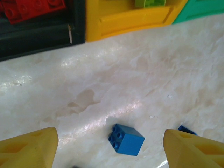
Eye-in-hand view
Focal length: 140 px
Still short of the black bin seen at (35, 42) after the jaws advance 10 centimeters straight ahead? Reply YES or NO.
NO
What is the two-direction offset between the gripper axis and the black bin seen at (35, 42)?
6.9 centimeters to the left, 5.2 centimeters up
